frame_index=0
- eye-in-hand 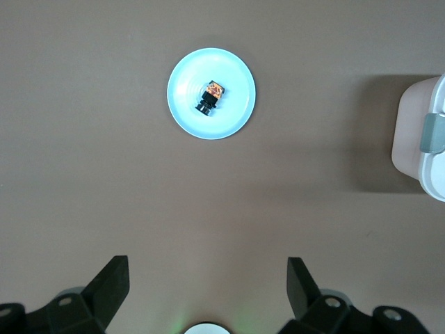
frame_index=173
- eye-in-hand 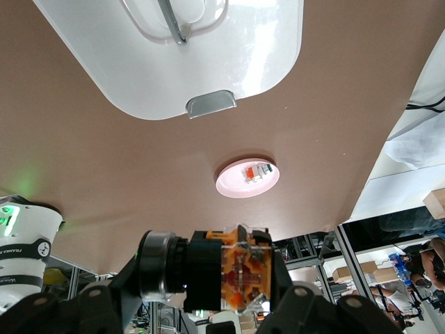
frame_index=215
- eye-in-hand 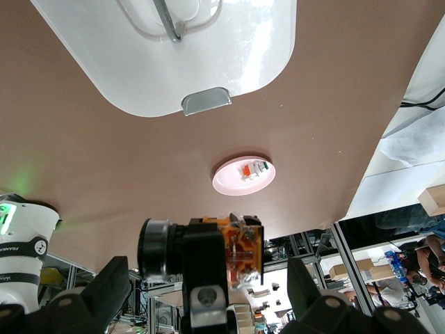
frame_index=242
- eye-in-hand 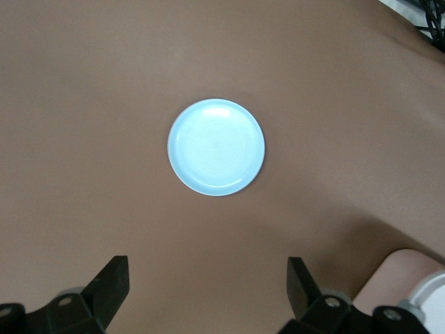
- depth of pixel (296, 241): 548 mm
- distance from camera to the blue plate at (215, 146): 535 mm
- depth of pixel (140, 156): 554 mm
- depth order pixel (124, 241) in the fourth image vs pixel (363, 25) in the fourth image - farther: pixel (124, 241) in the fourth image
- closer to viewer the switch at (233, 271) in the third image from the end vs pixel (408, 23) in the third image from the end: the switch at (233, 271) in the third image from the end
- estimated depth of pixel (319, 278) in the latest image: 554 mm
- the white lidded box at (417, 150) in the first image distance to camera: 485 mm
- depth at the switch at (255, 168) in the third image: 755 mm
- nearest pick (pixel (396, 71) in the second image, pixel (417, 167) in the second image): pixel (396, 71) in the second image
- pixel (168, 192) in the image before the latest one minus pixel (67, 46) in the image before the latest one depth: 530 mm
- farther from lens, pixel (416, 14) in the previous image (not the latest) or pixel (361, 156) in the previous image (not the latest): pixel (361, 156) in the previous image (not the latest)
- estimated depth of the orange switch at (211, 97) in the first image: 556 mm
